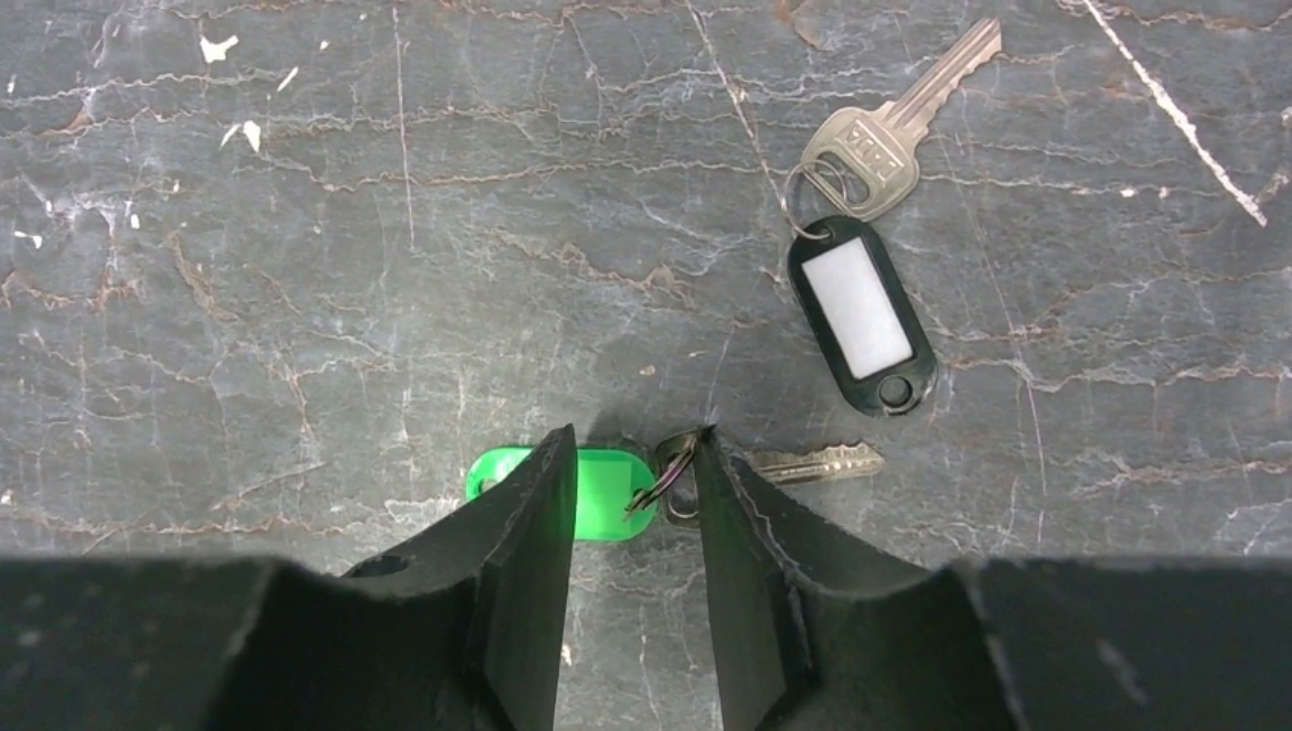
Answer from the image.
<question>If I put my fingers on the right side of the green tag located at column 616, row 472, from the camera's view, are they between the green tag located at column 616, row 472 and the black-tagged key located at column 853, row 300?</question>
<answer>Yes.</answer>
<question>In top-left-origin pixel coordinates, would checking whether the y of the green tag located at column 616, row 472 is below the y of the black-tagged key located at column 853, row 300 numerically return true?</question>
<answer>No.</answer>
<question>Tearing strips off a print of this image starting at its bottom, which of the black-tagged key located at column 853, row 300 or the green tag located at column 616, row 472 is torn away first?</question>
<answer>The green tag.</answer>
<question>If the image were rotated 180 degrees, which side of the green tag located at column 616, row 472 would the black-tagged key located at column 853, row 300 be on, right or left?</question>
<answer>Left.</answer>
